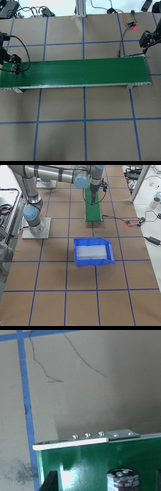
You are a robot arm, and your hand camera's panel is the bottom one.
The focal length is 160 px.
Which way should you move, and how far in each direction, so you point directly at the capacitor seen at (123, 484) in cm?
Right by 1.8 centimeters / down by 1.1 centimeters
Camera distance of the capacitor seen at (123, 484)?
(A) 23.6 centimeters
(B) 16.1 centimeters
B
